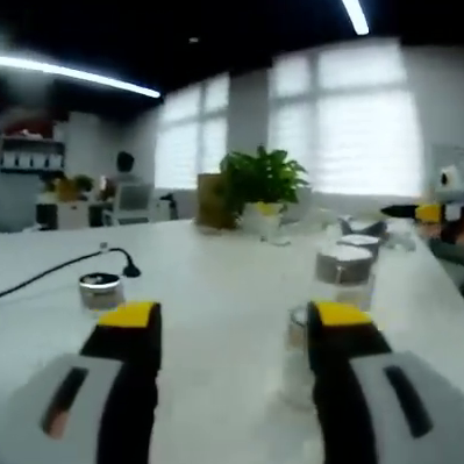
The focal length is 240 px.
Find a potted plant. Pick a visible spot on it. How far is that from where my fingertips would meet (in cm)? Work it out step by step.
Where the fingertips would meet: at (231, 291), depth ≈ 12.4 cm
Potted plant: at (264, 181), depth ≈ 96.8 cm
Ahead = object depth − fingertip depth = 96.8 − 12.4 = 84.4 cm
Right of the fingertips ≈ 11.6 cm
Down from the fingertips ≈ -11.2 cm
Distance = √(ahead² + right² + down²) = √(84.4² + 11.6² + (-11.2)²) = 85.9 cm
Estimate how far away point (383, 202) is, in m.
2.006
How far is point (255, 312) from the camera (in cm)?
32.4
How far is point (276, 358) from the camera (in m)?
0.212
